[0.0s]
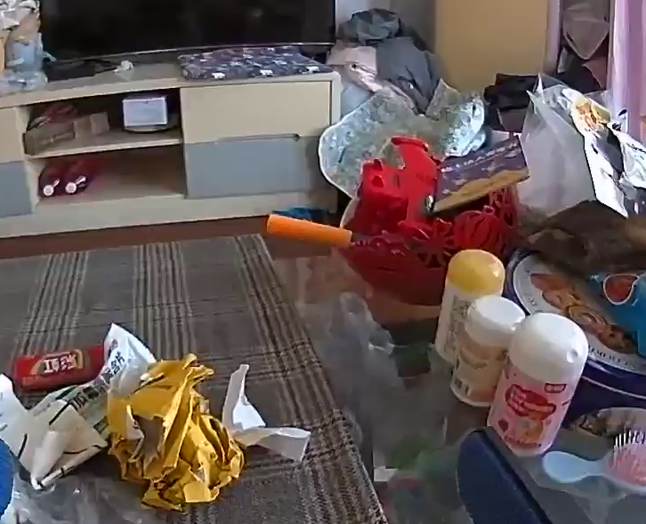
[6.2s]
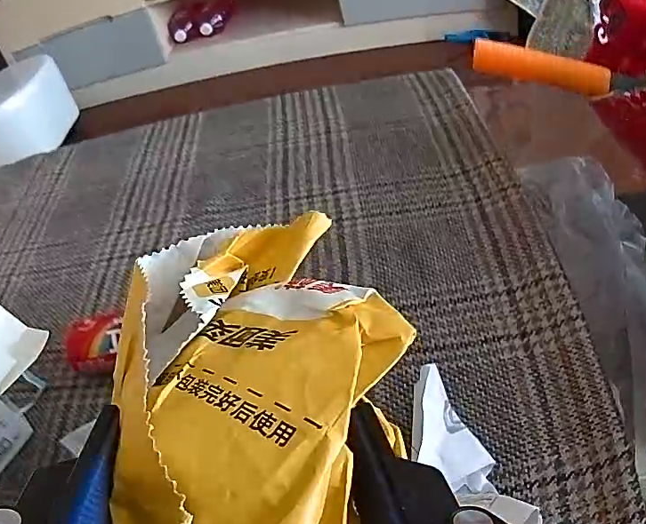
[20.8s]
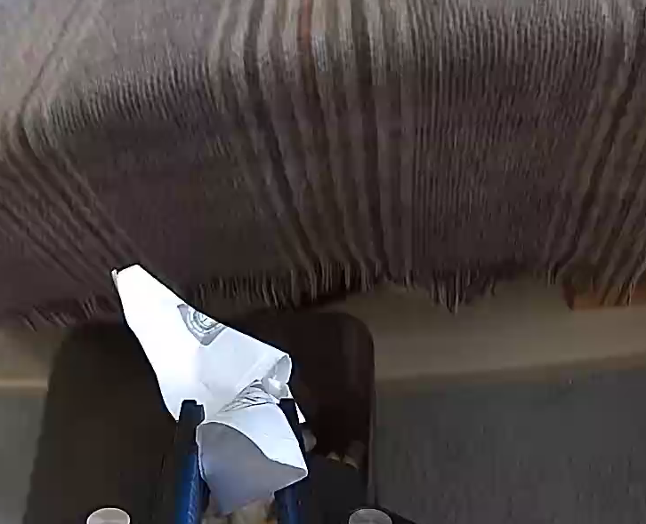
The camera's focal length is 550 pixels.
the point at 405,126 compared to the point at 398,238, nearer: the point at 405,126
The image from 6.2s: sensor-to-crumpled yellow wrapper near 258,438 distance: 9.9cm
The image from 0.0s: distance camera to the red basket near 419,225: 54.0cm
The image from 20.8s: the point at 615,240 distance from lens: 21.4cm
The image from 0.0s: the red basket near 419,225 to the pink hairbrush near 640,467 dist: 31.0cm
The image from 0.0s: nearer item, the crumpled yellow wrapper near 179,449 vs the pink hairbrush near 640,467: the crumpled yellow wrapper
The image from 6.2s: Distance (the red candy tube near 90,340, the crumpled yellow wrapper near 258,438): 20.2cm
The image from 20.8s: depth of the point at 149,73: 16.2cm
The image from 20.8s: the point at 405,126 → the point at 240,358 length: 9.0cm
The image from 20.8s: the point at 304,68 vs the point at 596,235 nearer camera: the point at 304,68
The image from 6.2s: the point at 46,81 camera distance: 125.5cm
